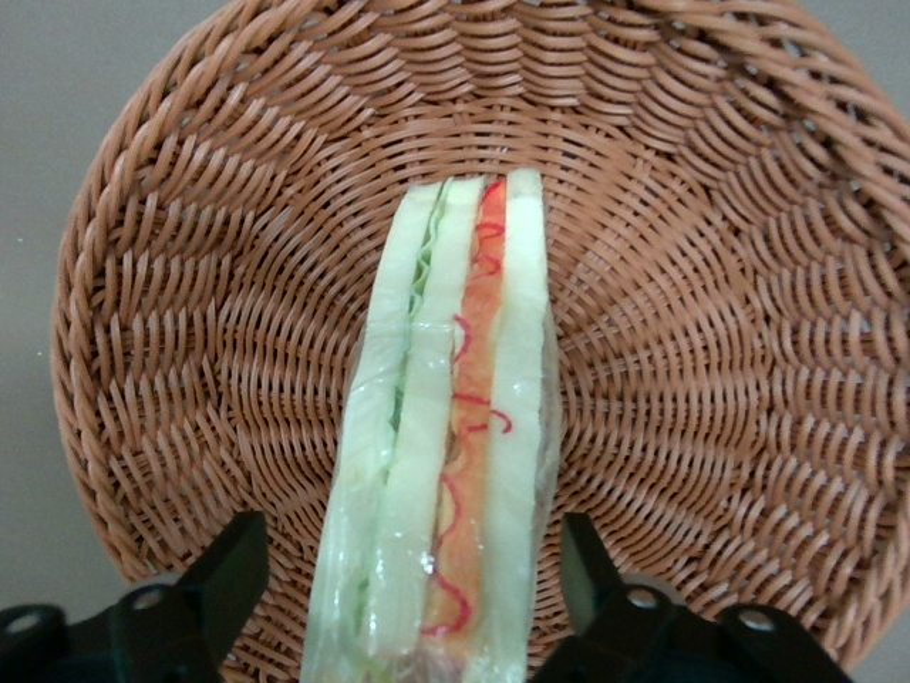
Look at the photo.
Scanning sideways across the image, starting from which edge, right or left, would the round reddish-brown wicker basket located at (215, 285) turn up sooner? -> left
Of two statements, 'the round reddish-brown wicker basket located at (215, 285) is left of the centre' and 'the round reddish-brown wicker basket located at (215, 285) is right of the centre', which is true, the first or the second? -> the first
